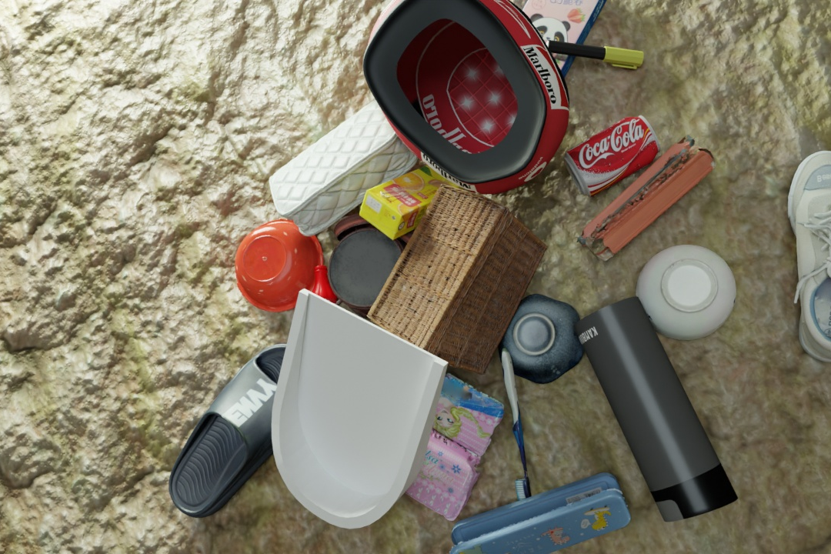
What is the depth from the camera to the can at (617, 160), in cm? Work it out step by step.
Edge pixels: (573, 177), (653, 131)
Real span across the view ≈ 11.3 cm
Span in the image = sqrt((653 - 573)^2 + (177 - 131)^2) = 92 px
Focal length ≈ 710 px
Depth = focal length * real span / span in the image = 710 * 11.3 / 92 = 87.2 cm
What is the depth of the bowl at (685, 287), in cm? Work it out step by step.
Edge pixels: (635, 292), (736, 292)
Real span across the view ≈ 11.6 cm
Span in the image = 736 - 635 = 101 px
Depth = focal length * real span / span in the image = 710 * 11.6 / 101 = 81.5 cm
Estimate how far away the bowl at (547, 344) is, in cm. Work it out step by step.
Edge pixels: (542, 294), (542, 383)
Real span across the view ≈ 10.7 cm
Span in the image = 383 - 294 = 89 px
Depth = focal length * real span / span in the image = 710 * 10.7 / 89 = 85.4 cm
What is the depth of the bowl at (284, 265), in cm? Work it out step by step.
Edge pixels: (279, 218), (279, 312)
Real span across the view ≈ 12.5 cm
Span in the image = 312 - 218 = 94 px
Depth = focal length * real span / span in the image = 710 * 12.5 / 94 = 94.4 cm
